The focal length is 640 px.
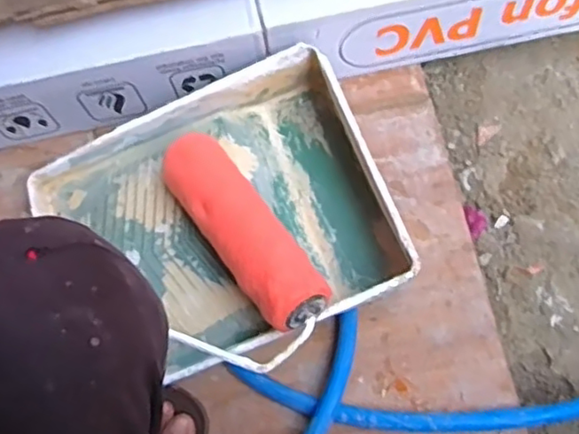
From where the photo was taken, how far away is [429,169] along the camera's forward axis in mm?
701

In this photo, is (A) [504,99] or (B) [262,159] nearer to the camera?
(B) [262,159]

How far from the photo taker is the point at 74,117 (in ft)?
2.390

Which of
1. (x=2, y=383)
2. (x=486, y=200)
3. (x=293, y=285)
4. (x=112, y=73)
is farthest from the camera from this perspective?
(x=486, y=200)

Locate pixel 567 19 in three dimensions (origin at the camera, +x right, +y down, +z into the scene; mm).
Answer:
(317, -226, 724)

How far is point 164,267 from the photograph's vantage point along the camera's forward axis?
654 mm

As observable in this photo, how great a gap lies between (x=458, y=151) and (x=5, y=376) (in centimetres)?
63.4

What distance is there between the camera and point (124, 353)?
243mm

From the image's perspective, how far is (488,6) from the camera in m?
0.683

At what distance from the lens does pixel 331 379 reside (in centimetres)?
61.3

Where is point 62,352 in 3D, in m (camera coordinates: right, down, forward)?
(-0.079, 0.047, 0.224)

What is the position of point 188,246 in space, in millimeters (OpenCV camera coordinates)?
(-104, 31, 658)

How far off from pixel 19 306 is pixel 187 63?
19.14 inches

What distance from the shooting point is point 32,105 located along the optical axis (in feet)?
2.256

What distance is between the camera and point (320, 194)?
2.229 ft

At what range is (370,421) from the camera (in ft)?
1.986

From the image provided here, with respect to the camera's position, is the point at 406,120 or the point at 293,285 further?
the point at 406,120

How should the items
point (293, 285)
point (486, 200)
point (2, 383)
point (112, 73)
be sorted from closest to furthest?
point (2, 383) < point (293, 285) < point (112, 73) < point (486, 200)

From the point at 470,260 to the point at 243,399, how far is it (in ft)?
0.893

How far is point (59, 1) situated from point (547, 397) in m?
0.618

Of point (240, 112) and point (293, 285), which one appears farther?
point (240, 112)

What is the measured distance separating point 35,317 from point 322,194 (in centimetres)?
47.3

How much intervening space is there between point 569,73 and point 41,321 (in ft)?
2.466
